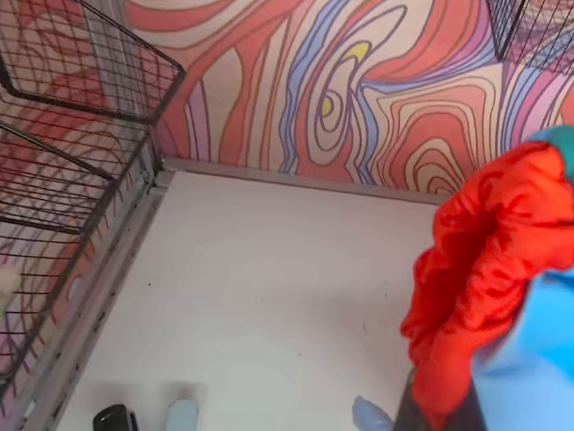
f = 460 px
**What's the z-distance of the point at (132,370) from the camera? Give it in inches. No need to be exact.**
25 in

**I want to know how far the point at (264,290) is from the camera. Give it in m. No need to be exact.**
0.67 m

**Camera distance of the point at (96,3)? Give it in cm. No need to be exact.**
61 cm

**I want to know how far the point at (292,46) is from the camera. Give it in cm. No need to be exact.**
63 cm

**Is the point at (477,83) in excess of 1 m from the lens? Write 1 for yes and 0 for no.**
0

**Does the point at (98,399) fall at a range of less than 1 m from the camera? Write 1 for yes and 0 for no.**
1

